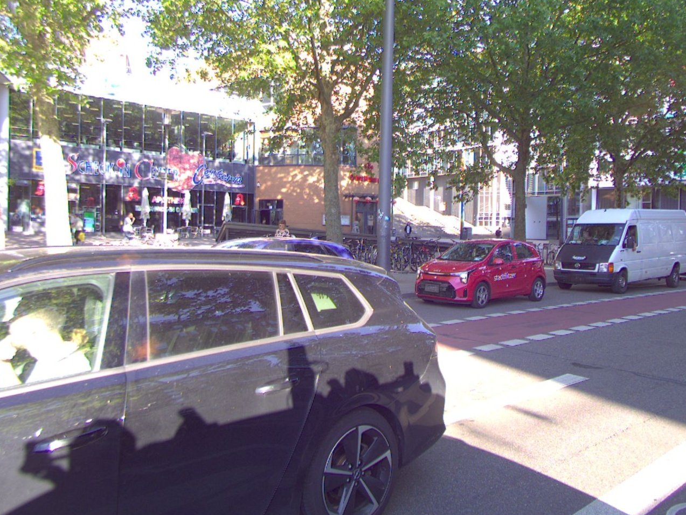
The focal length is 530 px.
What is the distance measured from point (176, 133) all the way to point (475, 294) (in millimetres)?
37848

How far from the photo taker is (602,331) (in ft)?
28.9

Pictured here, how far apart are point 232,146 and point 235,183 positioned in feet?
9.72

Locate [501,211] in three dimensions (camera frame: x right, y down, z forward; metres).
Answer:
(21.10, -5.95, 71.48)

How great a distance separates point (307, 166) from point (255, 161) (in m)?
4.96

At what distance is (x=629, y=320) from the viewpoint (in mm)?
9852

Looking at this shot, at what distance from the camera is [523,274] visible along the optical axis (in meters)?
12.7

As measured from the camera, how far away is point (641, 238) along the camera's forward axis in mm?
16236

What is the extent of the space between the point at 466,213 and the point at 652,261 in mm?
59685

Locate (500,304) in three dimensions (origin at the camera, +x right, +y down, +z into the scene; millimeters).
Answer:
(3474, 993, 11897)

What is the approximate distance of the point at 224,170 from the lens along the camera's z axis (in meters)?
44.5

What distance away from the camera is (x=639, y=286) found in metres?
17.1

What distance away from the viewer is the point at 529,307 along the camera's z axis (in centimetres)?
1149

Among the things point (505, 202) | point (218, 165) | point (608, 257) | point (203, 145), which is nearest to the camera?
point (608, 257)

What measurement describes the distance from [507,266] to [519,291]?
0.83 metres

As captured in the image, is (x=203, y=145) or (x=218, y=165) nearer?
(x=218, y=165)

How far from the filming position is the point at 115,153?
127ft

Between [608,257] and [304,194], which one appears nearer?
[608,257]

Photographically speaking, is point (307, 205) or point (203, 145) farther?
point (203, 145)

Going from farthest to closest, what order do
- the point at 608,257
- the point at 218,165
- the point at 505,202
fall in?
the point at 505,202
the point at 218,165
the point at 608,257

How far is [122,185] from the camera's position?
129 ft

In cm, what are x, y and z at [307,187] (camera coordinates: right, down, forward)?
(-297, -564, 4485)

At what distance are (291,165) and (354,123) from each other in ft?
89.9
